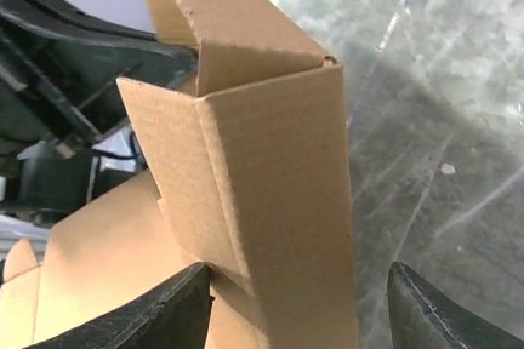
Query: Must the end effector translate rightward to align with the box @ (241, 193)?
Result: No
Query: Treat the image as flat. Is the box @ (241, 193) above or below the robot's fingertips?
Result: Above
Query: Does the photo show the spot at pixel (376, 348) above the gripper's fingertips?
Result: No
